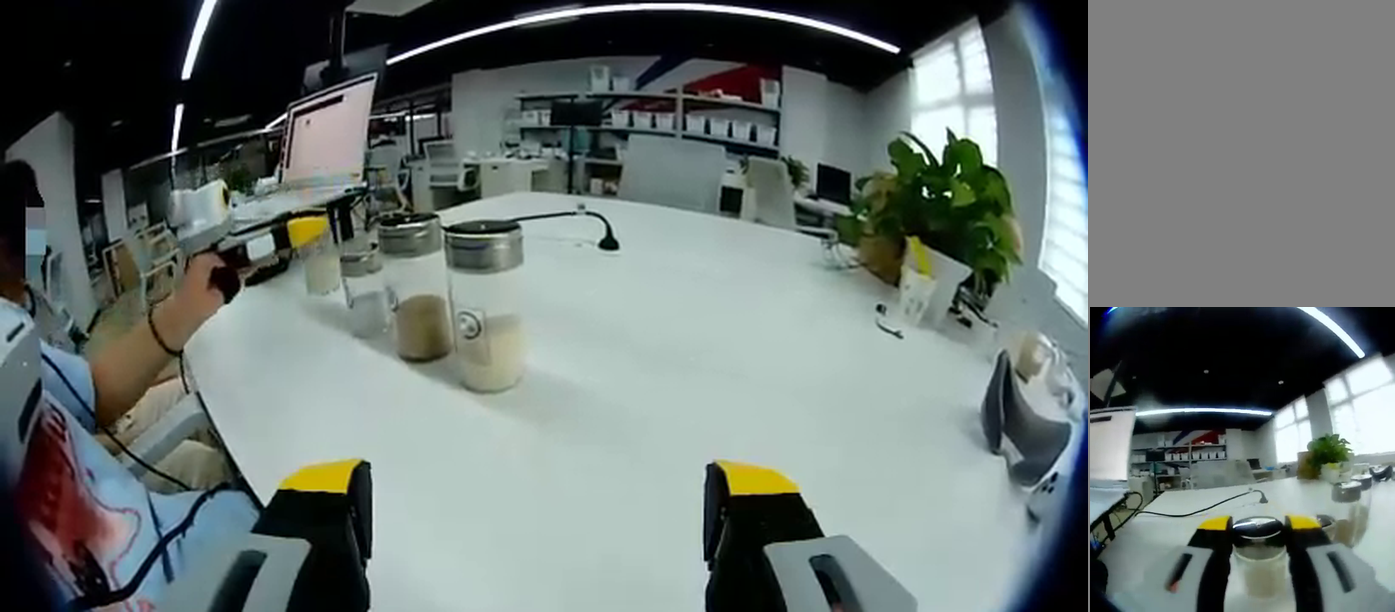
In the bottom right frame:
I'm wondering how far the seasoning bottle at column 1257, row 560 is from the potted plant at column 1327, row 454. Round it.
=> 99cm
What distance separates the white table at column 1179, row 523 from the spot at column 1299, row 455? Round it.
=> 109cm
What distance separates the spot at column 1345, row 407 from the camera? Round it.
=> 193cm
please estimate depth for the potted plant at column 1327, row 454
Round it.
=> 84cm
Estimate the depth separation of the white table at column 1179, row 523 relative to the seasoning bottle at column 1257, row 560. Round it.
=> 27cm
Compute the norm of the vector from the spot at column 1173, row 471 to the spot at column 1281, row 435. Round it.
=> 418cm
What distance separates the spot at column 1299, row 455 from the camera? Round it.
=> 114cm
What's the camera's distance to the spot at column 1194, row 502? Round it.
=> 62cm
